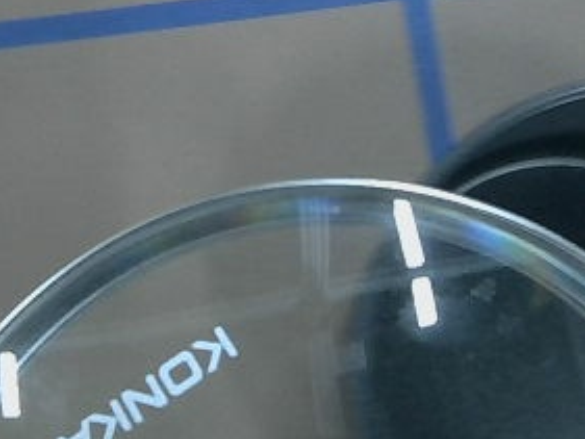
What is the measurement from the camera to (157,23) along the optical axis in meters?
0.349

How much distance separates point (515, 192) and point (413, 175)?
0.119 ft

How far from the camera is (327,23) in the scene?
0.351m

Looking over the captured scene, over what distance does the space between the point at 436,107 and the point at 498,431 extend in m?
0.140

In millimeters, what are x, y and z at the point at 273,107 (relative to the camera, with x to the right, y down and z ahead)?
(-7, -41, 348)

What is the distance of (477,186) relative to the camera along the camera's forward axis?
338 mm

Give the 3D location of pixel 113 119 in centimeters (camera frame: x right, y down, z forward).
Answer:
(-6.4, -3.6, 34.6)

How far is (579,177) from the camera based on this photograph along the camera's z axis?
1.118ft

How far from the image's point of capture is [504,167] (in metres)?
0.338

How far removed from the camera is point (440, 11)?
0.353 metres

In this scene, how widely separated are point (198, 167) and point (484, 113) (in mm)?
105

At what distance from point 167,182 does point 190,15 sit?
61 millimetres

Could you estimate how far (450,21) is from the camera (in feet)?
1.156

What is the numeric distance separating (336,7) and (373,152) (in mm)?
55

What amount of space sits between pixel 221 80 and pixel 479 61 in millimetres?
94

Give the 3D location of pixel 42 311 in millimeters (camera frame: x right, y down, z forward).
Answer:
(-54, 20, 209)

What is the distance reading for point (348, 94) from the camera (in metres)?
0.349

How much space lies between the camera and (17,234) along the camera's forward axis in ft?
1.122
